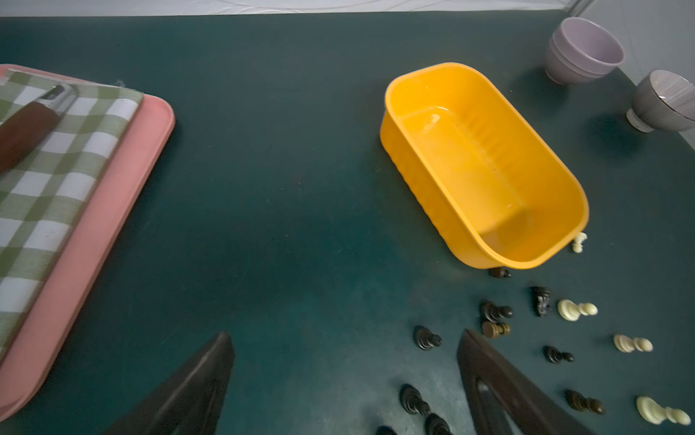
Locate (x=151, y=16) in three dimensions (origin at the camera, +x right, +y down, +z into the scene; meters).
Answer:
(-0.287, -0.271, 0.360)

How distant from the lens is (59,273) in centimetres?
20.5

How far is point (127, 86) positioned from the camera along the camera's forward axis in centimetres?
30.8

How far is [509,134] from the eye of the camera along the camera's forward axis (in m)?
0.316

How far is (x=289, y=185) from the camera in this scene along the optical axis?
0.292 meters

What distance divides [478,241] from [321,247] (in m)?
0.157

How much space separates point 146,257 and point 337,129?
25.5cm

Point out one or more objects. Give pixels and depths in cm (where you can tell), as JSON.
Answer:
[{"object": "green checked cloth", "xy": [45, 169]}, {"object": "pink tray", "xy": [105, 226], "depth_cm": 23.3}]

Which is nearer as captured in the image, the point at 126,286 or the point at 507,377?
the point at 507,377

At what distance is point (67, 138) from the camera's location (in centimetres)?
25.7

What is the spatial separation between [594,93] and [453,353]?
1.777 ft

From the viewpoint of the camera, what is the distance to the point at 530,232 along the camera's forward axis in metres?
0.305

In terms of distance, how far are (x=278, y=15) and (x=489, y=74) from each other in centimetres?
37.6

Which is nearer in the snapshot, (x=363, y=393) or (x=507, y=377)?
(x=507, y=377)

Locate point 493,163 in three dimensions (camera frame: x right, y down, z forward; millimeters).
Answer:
(211, -64, 345)

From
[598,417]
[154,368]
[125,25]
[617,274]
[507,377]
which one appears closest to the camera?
[507,377]

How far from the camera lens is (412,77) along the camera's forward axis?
306 millimetres

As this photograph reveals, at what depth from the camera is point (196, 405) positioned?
76 millimetres
